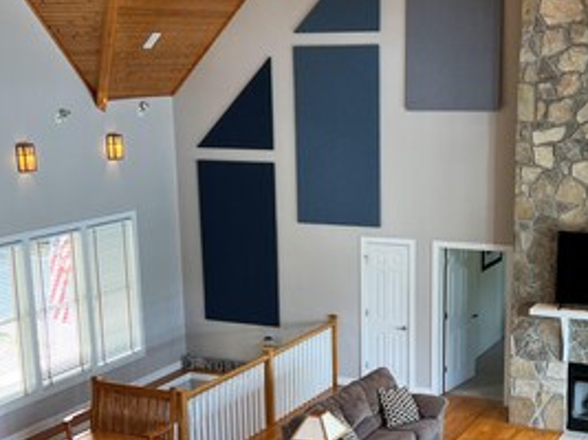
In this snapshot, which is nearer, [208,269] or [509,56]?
[509,56]

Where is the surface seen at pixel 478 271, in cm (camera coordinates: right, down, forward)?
(243, 67, 1327)

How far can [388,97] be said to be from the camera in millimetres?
12021

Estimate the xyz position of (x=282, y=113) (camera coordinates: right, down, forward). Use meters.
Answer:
(-0.12, -1.29, 12.72)

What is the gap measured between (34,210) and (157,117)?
2.48 meters

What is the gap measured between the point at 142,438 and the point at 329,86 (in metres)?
4.86

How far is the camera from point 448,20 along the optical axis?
11.5 m

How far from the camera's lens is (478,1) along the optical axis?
1133 cm

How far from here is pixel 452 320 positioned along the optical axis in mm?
12437

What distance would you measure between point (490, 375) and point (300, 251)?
9.81ft

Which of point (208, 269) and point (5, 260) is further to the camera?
point (208, 269)

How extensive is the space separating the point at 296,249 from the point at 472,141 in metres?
2.69

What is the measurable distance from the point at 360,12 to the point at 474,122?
6.13 feet

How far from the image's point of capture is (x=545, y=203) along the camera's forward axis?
10.8 metres

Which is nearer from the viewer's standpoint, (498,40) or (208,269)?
(498,40)

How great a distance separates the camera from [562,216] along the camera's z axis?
35.3 ft

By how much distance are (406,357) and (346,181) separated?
2267 mm

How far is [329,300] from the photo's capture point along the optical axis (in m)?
12.8

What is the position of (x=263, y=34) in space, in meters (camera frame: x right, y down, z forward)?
(-0.36, -2.23, 12.73)

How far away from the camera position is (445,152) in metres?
11.8

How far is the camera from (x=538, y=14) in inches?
416
